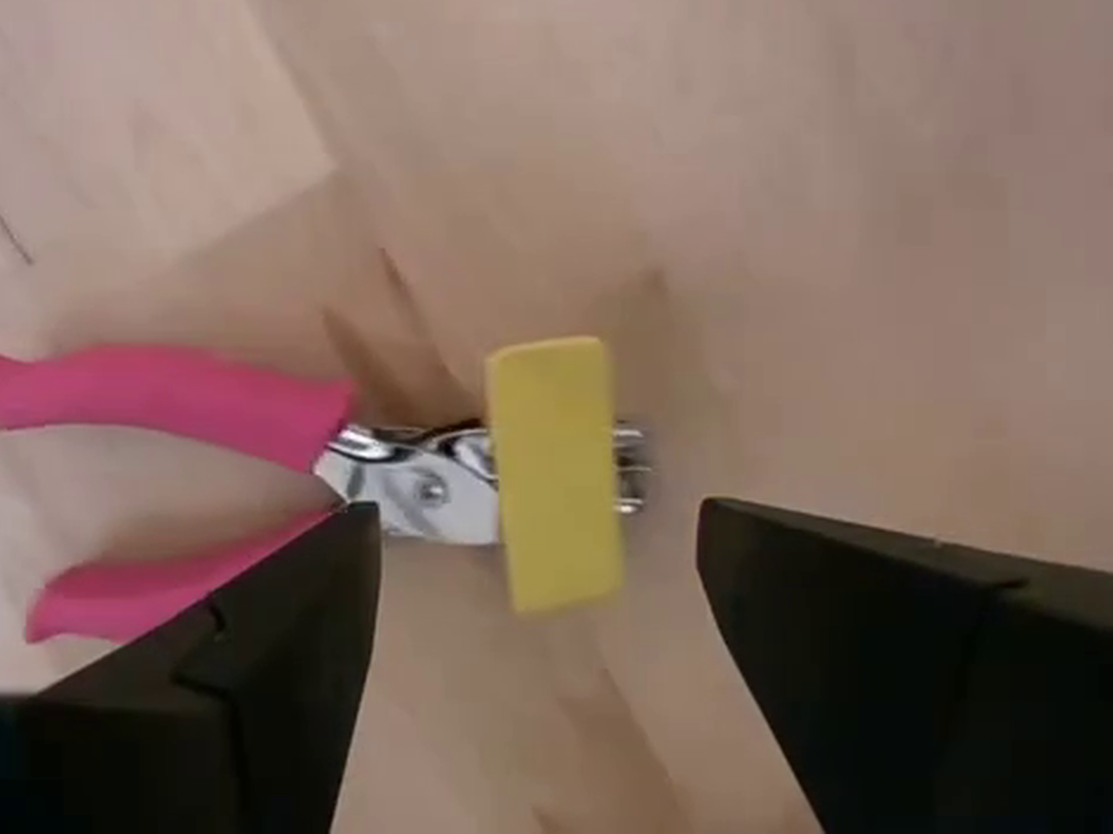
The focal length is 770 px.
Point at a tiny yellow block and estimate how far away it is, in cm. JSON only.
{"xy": [551, 419], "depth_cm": 13.6}
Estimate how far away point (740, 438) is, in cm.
15.8
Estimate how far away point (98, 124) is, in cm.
14.7
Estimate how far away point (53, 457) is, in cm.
16.6
